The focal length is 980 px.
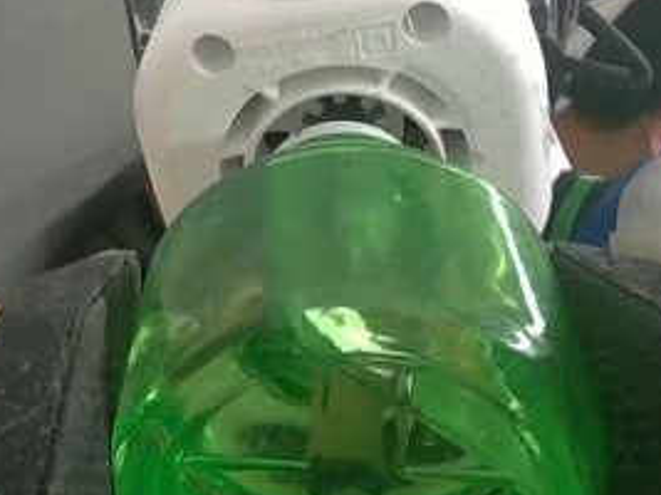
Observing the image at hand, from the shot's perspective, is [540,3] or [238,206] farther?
[540,3]

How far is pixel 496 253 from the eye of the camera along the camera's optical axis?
0.099 metres

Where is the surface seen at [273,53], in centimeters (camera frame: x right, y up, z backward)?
(-0.7, 2.4, -12.0)

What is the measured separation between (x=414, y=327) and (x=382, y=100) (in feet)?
0.166

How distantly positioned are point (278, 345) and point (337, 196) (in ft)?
0.084

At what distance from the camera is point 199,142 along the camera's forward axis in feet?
0.419

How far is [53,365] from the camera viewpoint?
73 millimetres

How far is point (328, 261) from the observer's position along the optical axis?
0.089m

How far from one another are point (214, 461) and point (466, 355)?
25mm

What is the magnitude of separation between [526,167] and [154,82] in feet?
0.163

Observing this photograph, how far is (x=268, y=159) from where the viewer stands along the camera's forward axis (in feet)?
0.334

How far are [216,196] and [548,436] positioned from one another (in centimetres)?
4.2

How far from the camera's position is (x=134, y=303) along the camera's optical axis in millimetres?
95

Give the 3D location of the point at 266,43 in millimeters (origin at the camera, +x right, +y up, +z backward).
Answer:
(-8, 25, -119)

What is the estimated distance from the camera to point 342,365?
0.081 metres

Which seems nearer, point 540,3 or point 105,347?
point 105,347

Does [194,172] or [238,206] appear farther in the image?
[194,172]

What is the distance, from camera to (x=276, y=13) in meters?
0.118

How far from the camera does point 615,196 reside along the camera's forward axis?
0.368 m

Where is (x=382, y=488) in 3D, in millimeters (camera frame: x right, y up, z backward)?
(4, -21, -89)

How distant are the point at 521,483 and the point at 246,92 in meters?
0.061
